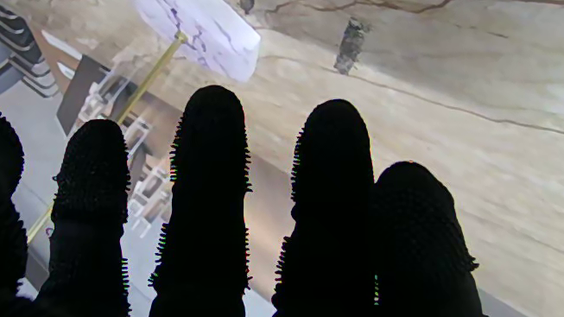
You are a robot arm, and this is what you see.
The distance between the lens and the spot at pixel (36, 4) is 22.5 inches.
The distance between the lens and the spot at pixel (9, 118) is 29.2 inches.
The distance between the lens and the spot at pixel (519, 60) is 6.4 inches.
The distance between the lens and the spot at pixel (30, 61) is 31.0 inches.
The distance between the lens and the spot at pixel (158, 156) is 25.1 inches.
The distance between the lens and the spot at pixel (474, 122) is 8.4 inches.
